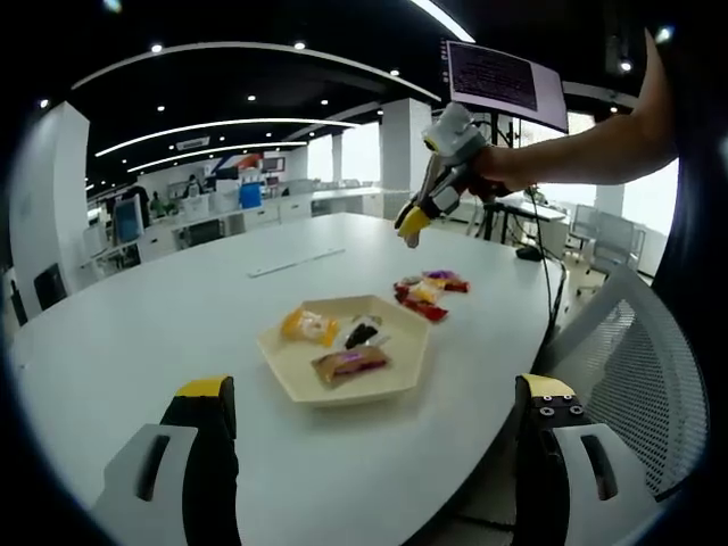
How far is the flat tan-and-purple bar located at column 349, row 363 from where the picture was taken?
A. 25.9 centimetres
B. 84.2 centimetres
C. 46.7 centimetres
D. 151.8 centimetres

A.

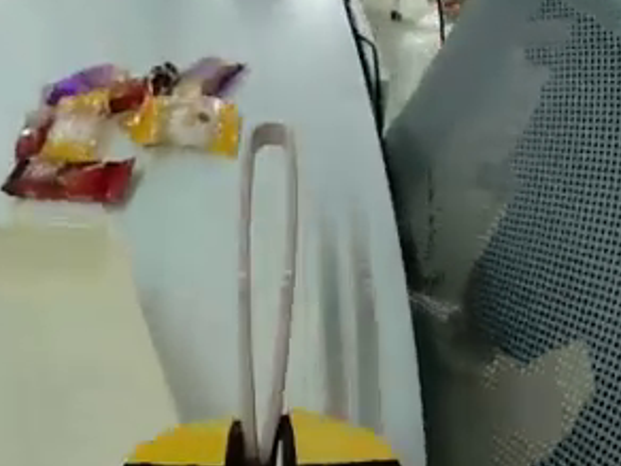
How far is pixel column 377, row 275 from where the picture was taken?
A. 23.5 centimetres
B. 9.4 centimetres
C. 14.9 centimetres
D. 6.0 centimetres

A.

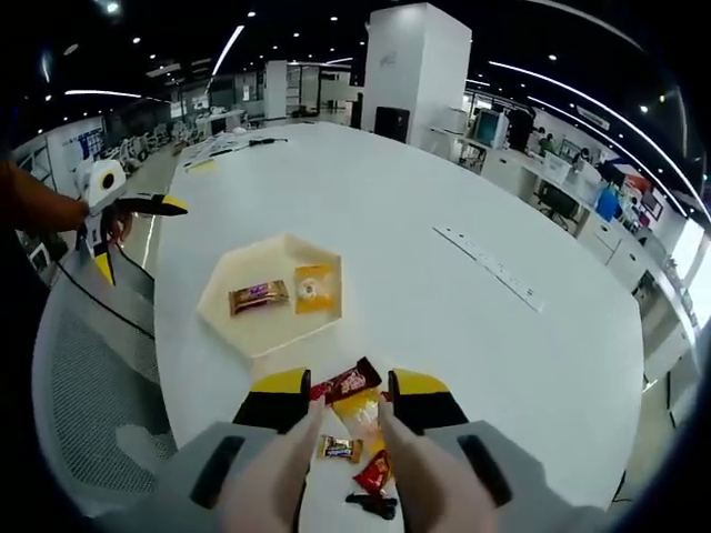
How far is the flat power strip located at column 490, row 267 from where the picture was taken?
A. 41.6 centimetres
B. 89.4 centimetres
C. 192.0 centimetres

A.

